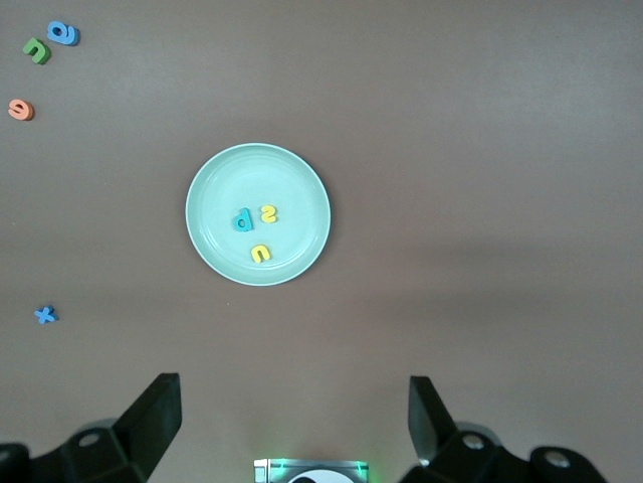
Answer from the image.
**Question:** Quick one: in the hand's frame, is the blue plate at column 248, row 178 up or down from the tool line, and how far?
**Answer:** up by 105mm

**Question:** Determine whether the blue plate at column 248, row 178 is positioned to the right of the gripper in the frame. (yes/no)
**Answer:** no

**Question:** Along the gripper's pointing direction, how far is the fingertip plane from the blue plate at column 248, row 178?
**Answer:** 389mm

